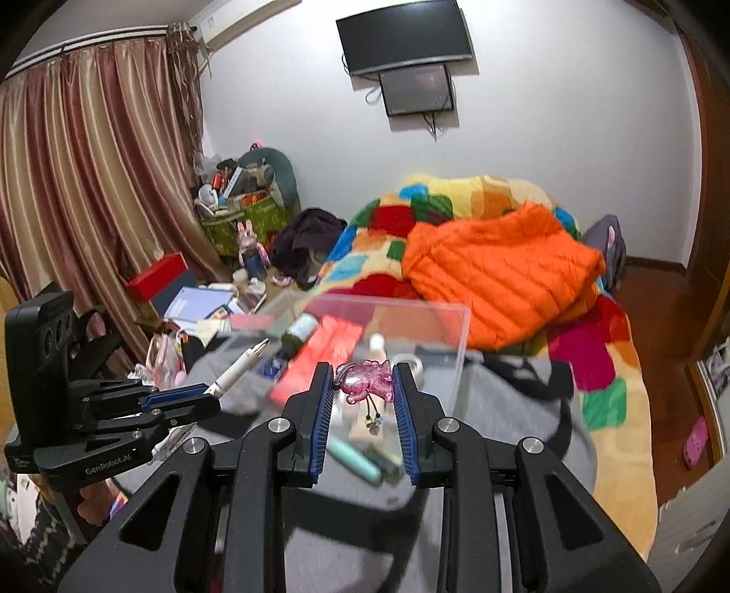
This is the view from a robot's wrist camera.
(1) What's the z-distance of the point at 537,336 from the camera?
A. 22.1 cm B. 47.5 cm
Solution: B
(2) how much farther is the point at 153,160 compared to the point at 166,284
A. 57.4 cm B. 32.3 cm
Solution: B
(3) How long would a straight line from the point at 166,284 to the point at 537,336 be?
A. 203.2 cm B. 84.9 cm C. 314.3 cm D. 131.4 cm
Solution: D
